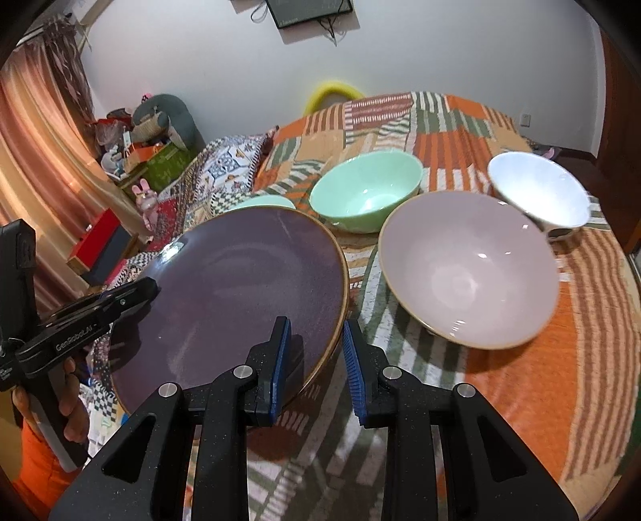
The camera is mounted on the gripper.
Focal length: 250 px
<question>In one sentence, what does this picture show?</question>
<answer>A black gripper reaches toward a bed or table covered with a patterned cloth, where several bowls and a large plate are laid out.</answer>
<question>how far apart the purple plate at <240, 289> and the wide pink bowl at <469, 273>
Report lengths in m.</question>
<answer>0.197 m</answer>
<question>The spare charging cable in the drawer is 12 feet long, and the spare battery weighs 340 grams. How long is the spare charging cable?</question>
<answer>The spare charging cable is 12 feet long.</answer>
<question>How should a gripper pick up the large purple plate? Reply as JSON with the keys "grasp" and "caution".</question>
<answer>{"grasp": "pinch the near rim with one jaw above and one below", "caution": "lift slowly and keep it level, since it may be breakable and could bump the pink bowl beside it"}</answer>
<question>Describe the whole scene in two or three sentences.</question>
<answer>Dishes in purple, pink, mint green and white sit on a patchwork-style cloth with orange, green and white patterns. Behind them are a plain pale wall, a striped curtain and a pile of toys and other items on the left. Black gripper jaws with blue tips come in from the bottom, and a hand is visible at the lower left.</answer>
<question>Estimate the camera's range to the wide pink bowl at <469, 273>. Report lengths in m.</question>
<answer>0.197 m</answer>
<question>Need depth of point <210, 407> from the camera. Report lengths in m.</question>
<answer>0.059 m</answer>
